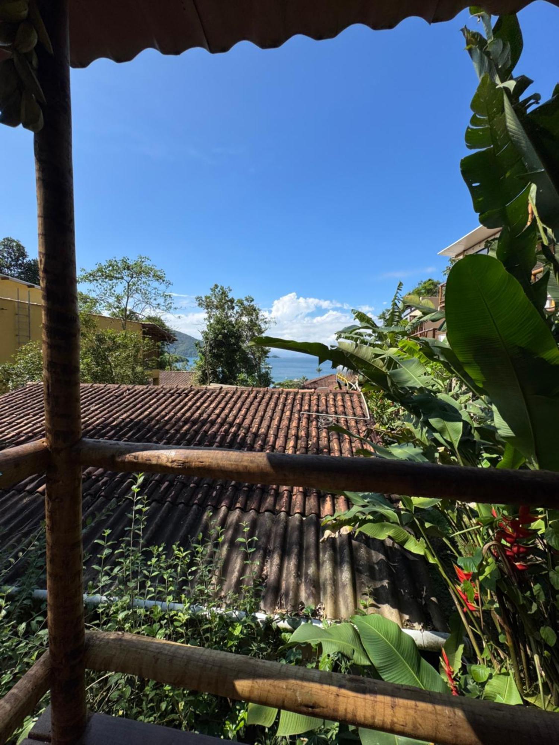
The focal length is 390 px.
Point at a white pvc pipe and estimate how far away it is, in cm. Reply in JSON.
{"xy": [282, 623], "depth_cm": 371.7}
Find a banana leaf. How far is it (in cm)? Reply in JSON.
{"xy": [395, 654], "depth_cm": 258.7}
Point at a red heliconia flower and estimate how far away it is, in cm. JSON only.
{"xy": [515, 535], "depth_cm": 237.8}
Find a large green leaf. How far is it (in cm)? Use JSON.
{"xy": [494, 162], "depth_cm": 240.6}
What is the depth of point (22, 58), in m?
1.516
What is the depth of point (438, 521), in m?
3.136
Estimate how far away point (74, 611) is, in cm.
168.6
